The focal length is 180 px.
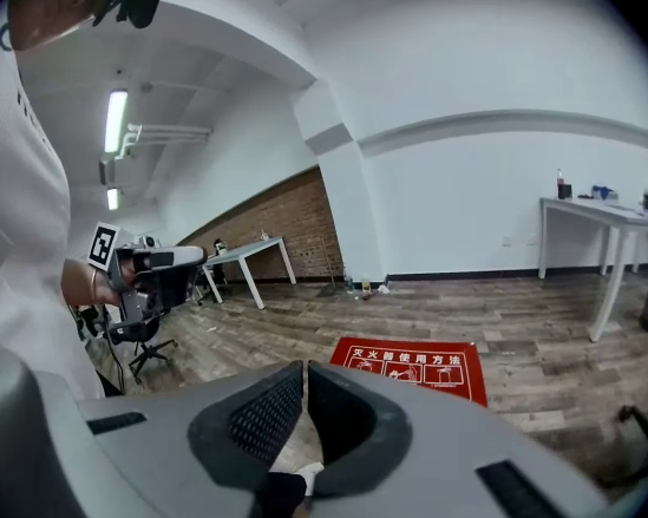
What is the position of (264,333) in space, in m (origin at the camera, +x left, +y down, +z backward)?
(0.553, 0.702, -1.540)

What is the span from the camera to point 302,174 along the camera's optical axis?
6.643 ft

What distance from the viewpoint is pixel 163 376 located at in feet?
3.511

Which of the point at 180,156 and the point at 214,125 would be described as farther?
the point at 180,156

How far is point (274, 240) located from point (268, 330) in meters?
1.257

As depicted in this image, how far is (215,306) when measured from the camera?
2.509 metres

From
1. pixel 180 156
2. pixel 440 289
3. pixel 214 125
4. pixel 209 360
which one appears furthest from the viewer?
pixel 180 156

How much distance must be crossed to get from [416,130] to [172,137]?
3.170 m

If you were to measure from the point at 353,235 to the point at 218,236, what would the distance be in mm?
2766

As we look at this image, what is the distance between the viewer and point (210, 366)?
1.184m

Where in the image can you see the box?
(412,366)

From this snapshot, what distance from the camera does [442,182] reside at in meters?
1.426

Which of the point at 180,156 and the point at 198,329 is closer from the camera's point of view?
the point at 198,329

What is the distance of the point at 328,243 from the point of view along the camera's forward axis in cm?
220.5

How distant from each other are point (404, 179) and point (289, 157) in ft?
4.127

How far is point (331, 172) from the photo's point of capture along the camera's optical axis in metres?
1.689

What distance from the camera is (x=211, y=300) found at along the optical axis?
9.246 ft

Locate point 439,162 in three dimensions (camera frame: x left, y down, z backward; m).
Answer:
(-1.034, -0.868, -1.378)
